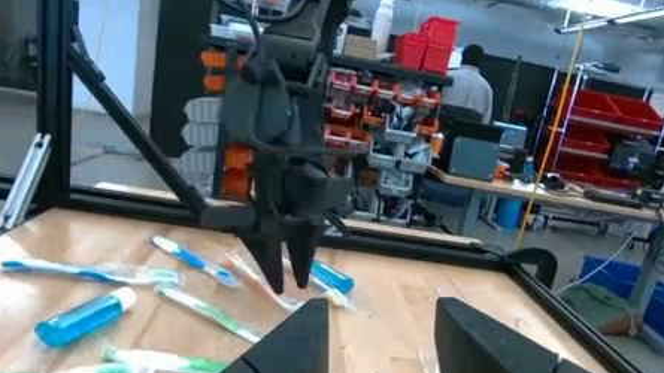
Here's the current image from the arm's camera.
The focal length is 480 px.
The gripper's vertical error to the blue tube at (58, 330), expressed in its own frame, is 0.159 meters down.
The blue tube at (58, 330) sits 0.380 meters from the gripper's fingertips.
